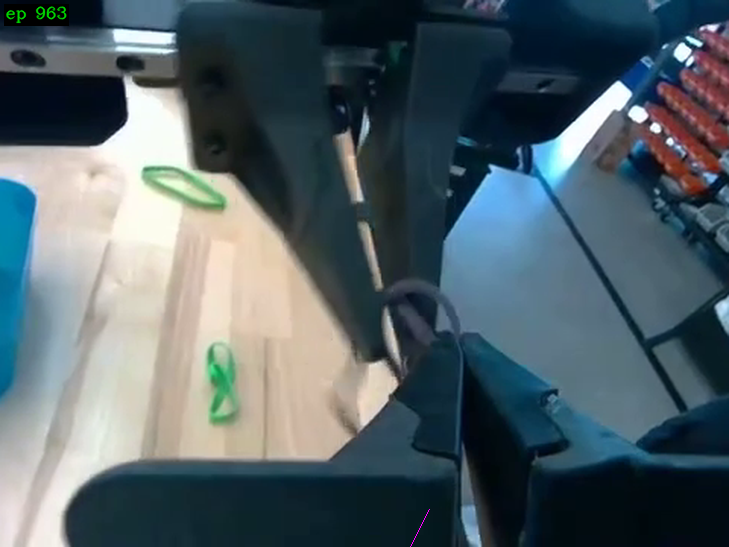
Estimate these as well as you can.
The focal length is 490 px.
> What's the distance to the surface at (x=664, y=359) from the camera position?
Somewhere near 2.00 m.
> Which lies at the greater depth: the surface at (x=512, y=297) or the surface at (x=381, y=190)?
That would be the surface at (x=512, y=297).
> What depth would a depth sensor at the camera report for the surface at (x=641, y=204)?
Around 3.23 m.
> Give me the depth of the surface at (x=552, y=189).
It's about 2.85 m away.
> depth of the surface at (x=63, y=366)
I'd say 0.32 m.
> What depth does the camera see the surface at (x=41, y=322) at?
Close to 0.33 m.
